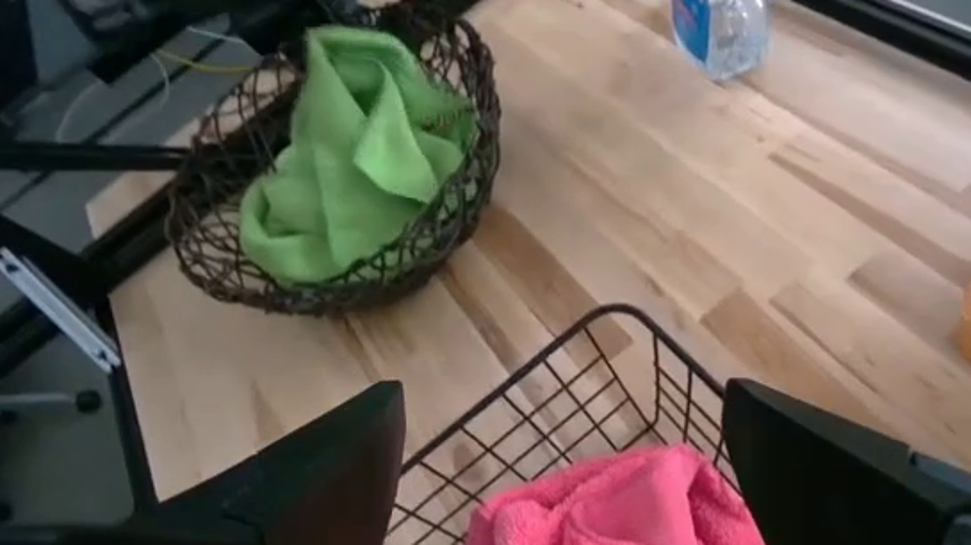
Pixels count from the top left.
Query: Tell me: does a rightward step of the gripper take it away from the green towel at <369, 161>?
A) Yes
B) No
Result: A) Yes
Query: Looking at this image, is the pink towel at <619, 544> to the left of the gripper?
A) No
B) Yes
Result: A) No
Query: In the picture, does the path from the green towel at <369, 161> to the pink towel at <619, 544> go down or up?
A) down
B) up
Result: A) down
